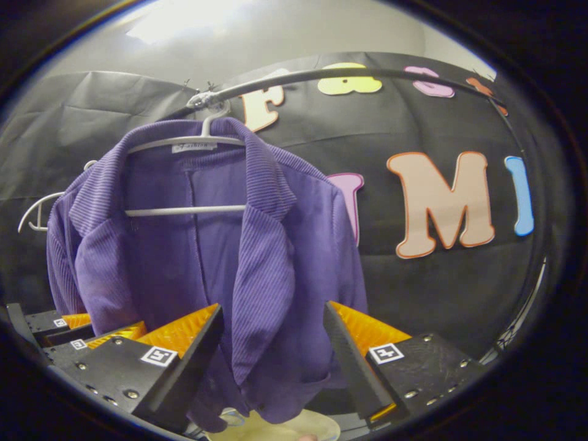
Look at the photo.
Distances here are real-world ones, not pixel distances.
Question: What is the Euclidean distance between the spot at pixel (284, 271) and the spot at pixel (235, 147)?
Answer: 17cm

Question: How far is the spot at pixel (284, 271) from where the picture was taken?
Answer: 19cm

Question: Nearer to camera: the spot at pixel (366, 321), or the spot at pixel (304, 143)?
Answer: the spot at pixel (366, 321)

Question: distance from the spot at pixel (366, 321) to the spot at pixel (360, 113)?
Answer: 63cm

